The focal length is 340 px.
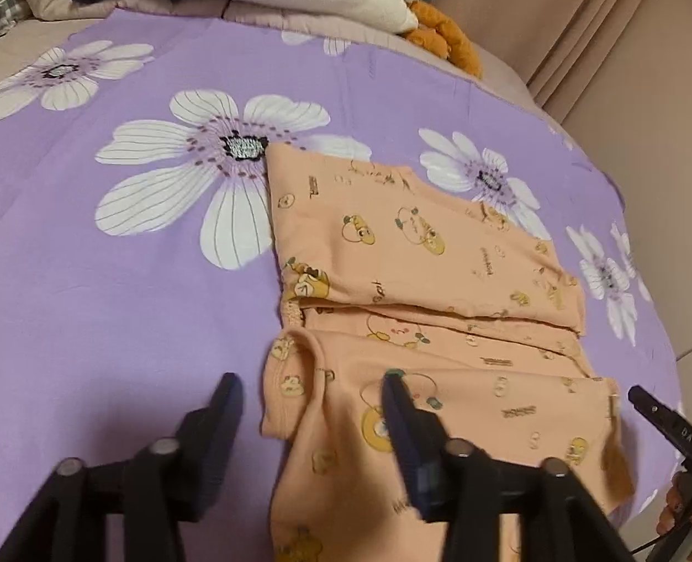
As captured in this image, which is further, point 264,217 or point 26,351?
point 264,217

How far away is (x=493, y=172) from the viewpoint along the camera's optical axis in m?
0.466

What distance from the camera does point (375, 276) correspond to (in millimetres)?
200

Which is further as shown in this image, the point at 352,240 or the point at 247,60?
the point at 247,60

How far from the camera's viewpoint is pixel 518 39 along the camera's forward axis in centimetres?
105.3

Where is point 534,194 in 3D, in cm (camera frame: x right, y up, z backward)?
(32.4, 15.0, -50.3)

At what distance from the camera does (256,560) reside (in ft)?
0.342

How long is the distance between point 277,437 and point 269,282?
0.089m

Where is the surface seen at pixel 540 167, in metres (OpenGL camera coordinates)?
(0.396, 0.231, -0.578)

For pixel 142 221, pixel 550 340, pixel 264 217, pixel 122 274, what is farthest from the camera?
pixel 550 340

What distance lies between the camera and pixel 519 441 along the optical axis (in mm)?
193

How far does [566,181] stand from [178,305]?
76.0cm

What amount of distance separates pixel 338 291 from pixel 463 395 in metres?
0.093

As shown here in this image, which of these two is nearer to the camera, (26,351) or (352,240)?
(26,351)

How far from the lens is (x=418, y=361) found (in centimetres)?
19.5

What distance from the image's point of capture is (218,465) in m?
0.075

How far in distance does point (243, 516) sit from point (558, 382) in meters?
0.233

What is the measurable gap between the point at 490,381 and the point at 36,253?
28.3 cm

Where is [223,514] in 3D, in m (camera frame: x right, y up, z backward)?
(-0.050, -0.099, -0.112)

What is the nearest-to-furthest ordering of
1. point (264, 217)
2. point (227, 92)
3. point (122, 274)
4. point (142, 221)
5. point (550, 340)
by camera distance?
point (122, 274) < point (142, 221) < point (264, 217) < point (550, 340) < point (227, 92)

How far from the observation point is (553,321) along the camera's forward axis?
0.292m

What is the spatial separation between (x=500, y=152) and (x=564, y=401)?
1.565 ft

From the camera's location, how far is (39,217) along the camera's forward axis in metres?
0.147
